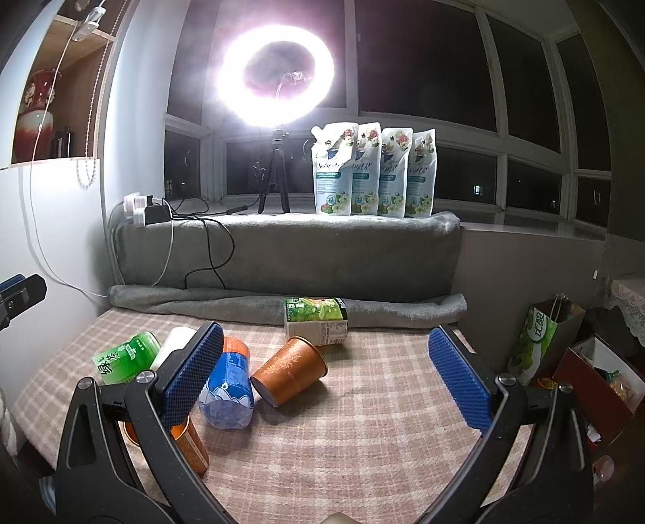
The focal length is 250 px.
**Give me the range from the camera to point x=159, y=259.
[1] 277 mm
[2] 495 mm
[3] 155 mm**
2

**What's the range from the camera to point x=254, y=449?
[1] 444 mm
[2] 955 mm
[3] 207 mm**
3

**how far away is point x=253, y=147 from the camera in this shot
[1] 583 mm
[2] 2409 mm
[3] 1185 mm**
3

**Give me the range from the camera to point x=428, y=290.
[1] 736 mm
[2] 329 mm
[3] 1102 mm
[4] 492 mm**
4

**i need the depth for point x=305, y=403
[1] 162 mm
[2] 52 mm
[3] 92 mm
[4] 286 mm**
4

**What depth does the camera see point x=378, y=87 at?
[1] 405 mm
[2] 1696 mm
[3] 1052 mm
[4] 652 mm**
3

